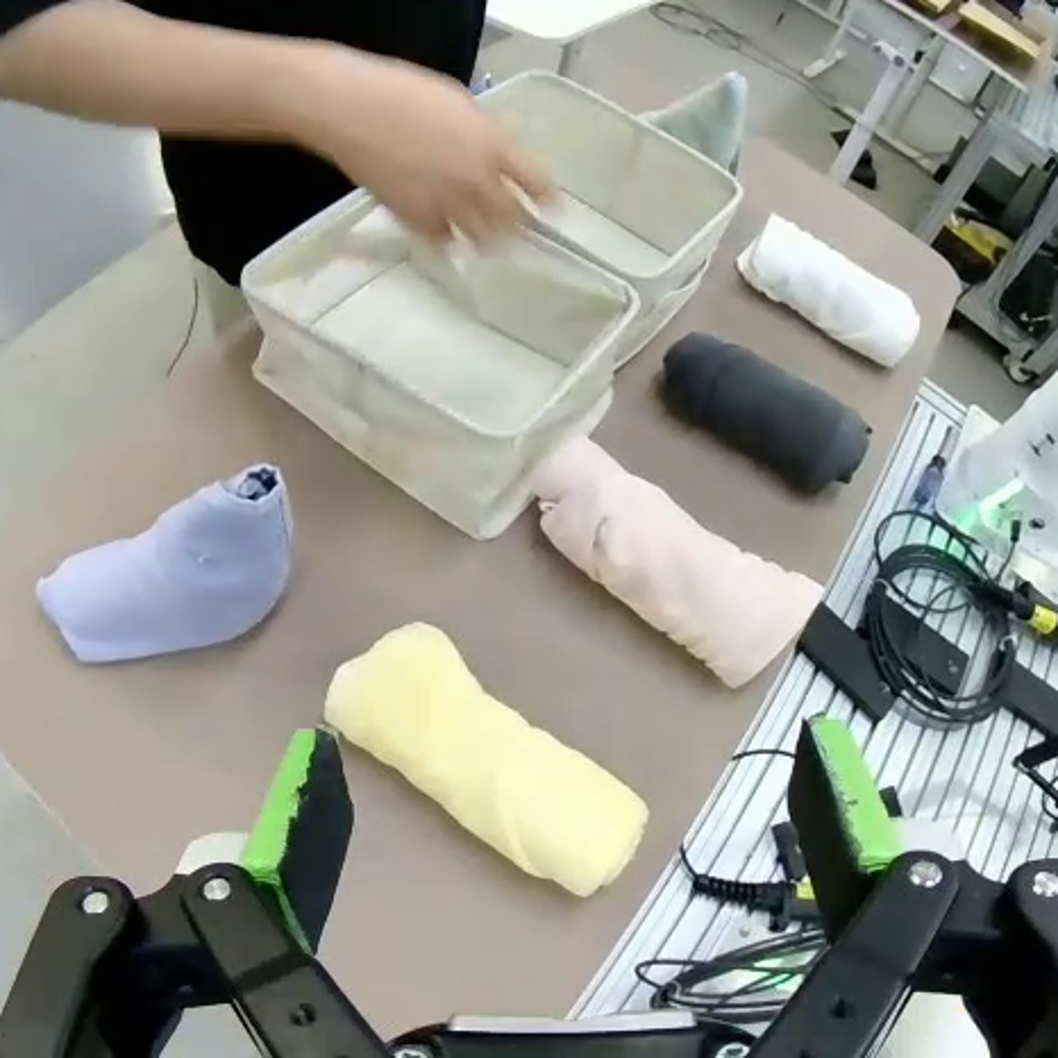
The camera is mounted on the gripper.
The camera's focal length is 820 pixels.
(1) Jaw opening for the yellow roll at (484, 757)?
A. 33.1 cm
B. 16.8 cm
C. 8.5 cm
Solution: C. 8.5 cm
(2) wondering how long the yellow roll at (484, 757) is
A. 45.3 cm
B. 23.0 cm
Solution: B. 23.0 cm
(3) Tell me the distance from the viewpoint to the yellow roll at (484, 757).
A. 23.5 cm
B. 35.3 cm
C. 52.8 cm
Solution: C. 52.8 cm
